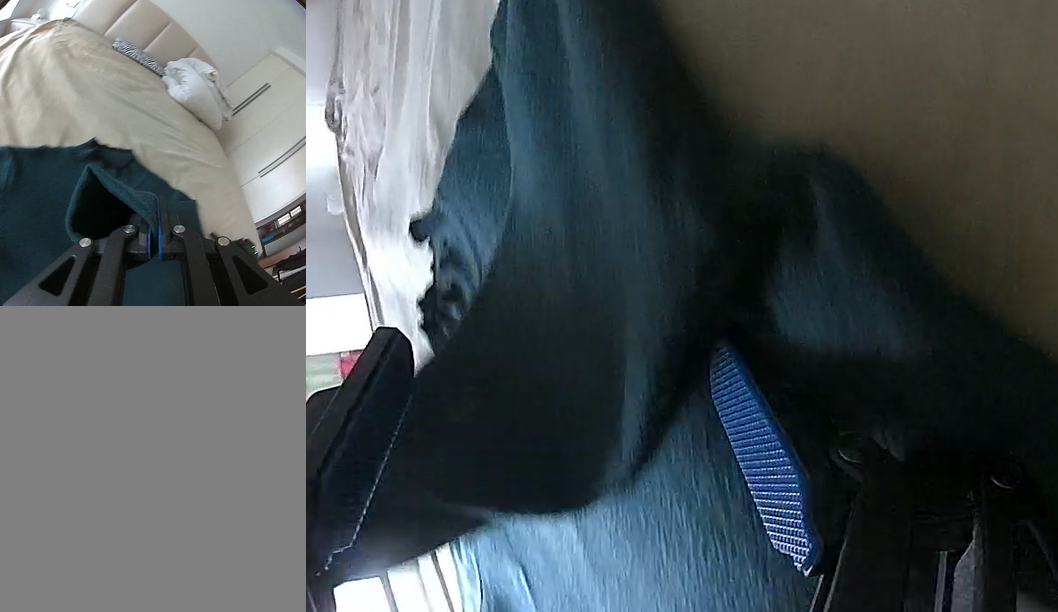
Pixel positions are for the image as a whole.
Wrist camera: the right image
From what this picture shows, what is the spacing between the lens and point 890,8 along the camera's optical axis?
0.263ft

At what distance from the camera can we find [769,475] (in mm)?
92

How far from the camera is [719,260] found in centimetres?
11.7

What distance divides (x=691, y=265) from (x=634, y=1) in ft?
0.249

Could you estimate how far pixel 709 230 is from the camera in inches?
4.59

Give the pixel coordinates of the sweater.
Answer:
(577, 246)

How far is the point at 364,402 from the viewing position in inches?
3.16

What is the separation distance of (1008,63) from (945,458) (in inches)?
2.50

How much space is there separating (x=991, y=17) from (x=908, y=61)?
18mm

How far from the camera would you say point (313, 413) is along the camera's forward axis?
0.075m

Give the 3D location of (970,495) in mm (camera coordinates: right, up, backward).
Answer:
(47, -32, -77)

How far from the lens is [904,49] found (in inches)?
3.20

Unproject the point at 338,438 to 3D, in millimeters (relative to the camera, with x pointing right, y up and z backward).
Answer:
(-51, -23, -72)

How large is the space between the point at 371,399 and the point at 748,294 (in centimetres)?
7.9

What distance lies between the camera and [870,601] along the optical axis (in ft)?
0.192
